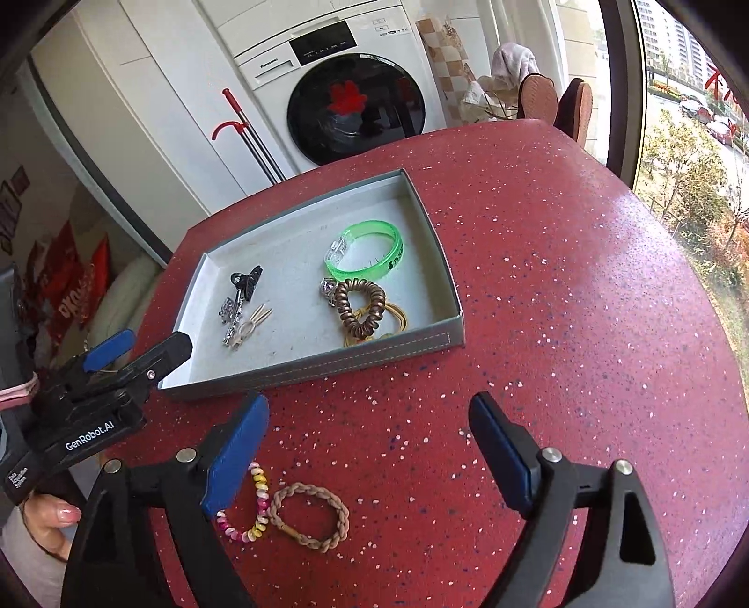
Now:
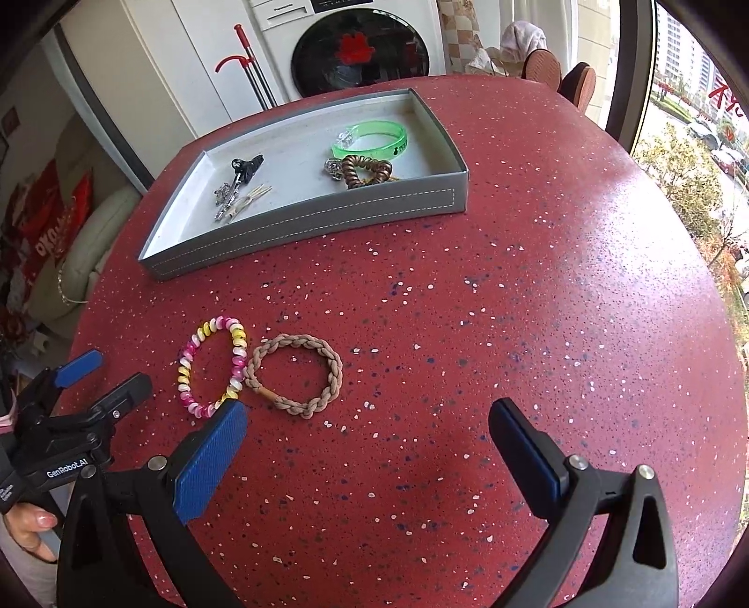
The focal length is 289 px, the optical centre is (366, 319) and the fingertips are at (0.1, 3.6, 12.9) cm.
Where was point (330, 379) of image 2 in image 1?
[338, 526]
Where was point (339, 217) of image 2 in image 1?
[337, 366]
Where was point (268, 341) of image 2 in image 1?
[285, 486]
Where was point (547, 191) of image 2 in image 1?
[553, 295]
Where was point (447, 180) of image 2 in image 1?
[440, 326]
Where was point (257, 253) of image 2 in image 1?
[266, 391]
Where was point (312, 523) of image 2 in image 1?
out of view
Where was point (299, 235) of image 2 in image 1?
[303, 379]
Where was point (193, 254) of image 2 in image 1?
[208, 389]
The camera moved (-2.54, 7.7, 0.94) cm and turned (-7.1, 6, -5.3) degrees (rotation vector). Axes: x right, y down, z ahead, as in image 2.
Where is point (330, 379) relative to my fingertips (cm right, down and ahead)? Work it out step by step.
Match in image 1: (338, 526)
Lens distortion: too large to triangulate
Estimated depth ≈ 14.9 cm
Right of the camera = (x - centre x) × depth / focal length = (330 - 366) × 14.9 / 289 = -1.9 cm
Down from the camera = (y - centre y) × depth / focal length = (379 - 319) × 14.9 / 289 = 3.1 cm
From the fingertips = (right, down, depth) - fingertips = (-1.9, 3.1, 14.9) - (0.1, 3.6, 12.9) = (-2.0, -0.5, 2.0) cm
Would the fingertips close on that exact spot? no
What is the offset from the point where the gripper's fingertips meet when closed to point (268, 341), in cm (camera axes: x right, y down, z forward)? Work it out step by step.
Match in image 1: (285, 486)
Lens distortion: too large to triangulate
Estimated depth ≈ 16.8 cm
Right of the camera ≈ -6.0 cm
Down from the camera ≈ 1.3 cm
From the fingertips = (right, down, depth) - fingertips = (-6.0, 1.3, 16.8) - (0.1, 3.6, 12.9) = (-6.1, -2.3, 3.9) cm
Would the fingertips close on that exact spot? no
